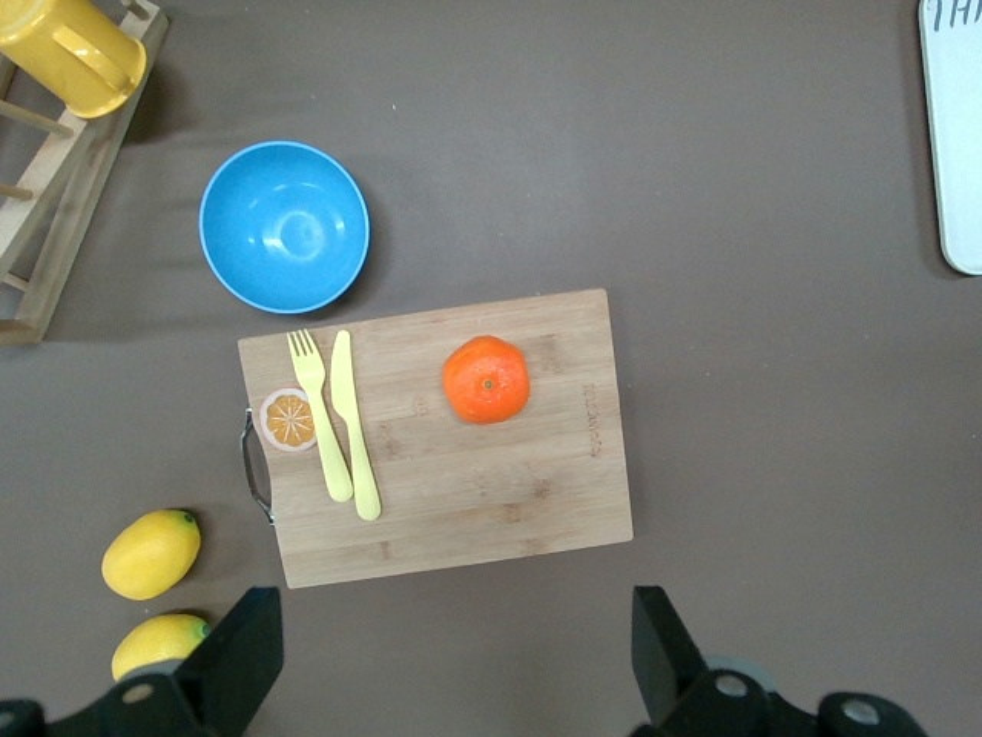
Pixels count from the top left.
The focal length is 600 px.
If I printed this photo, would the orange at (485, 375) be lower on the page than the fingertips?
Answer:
No.
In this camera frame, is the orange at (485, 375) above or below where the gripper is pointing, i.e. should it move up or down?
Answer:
To point straight at the orange at (485, 375), the robot's hand shifts in its camera picture up.
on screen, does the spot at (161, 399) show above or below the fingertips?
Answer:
The spot at (161, 399) appears above the fingertips in the image.
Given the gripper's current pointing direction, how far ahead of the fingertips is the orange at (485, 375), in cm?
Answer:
To be level with the orange at (485, 375), the gripper must still advance 31.4 cm.
